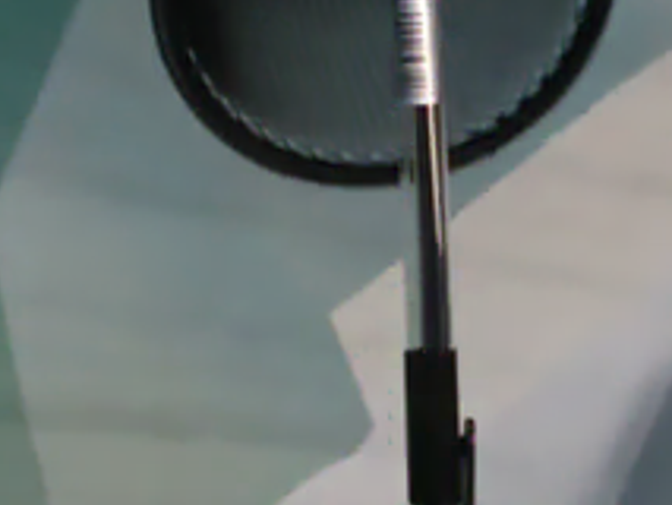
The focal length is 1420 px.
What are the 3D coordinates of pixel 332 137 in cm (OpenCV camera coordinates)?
(-0.1, -2.4, 29.8)

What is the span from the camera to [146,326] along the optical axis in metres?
0.436

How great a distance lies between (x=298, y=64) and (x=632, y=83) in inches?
5.30

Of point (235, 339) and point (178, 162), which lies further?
point (235, 339)

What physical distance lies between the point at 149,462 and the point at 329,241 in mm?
101

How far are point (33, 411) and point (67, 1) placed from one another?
5.61 inches

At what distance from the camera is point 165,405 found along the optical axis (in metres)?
0.458

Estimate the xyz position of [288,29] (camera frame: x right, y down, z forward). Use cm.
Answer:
(-1.1, -5.2, 33.0)

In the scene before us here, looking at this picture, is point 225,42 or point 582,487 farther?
point 582,487

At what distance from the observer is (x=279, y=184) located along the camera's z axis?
411 millimetres

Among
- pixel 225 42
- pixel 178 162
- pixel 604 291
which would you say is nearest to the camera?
pixel 225 42

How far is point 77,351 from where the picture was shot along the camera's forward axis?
17.20 inches

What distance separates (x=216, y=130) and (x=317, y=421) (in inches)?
8.45

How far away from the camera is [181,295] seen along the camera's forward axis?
0.431 metres

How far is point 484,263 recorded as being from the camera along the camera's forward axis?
44.7 centimetres

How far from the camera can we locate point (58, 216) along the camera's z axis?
404mm

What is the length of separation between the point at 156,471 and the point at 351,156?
0.212 m

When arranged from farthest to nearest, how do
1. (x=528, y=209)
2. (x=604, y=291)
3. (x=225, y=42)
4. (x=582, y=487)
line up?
(x=582, y=487), (x=604, y=291), (x=528, y=209), (x=225, y=42)

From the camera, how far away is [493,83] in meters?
0.301

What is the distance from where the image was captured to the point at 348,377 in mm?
466

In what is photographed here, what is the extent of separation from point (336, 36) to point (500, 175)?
108 mm

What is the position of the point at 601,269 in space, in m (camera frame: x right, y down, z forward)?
(0.086, 0.006, 0.458)
